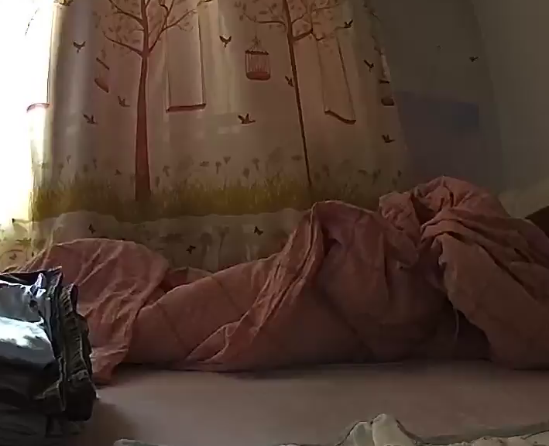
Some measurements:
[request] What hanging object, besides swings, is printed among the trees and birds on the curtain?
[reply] A birdcage is printed on the curtain, hanging from a tree branch.
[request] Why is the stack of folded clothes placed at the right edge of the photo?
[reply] The stack of folded clothes is actually at the left edge of the photo, not the right.
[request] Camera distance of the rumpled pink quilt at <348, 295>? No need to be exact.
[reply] Around 81 centimetres.
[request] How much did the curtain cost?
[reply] Can't tell from the photo.
